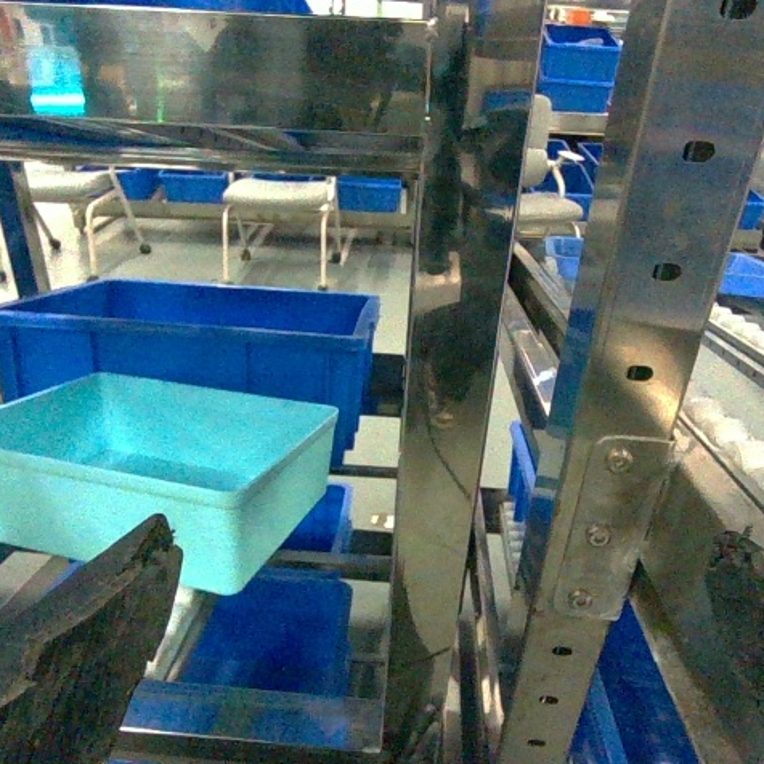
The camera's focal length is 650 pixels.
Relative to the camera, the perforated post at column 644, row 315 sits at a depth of 287 mm.
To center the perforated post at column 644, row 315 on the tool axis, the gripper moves 104 mm to the right and 44 mm down.
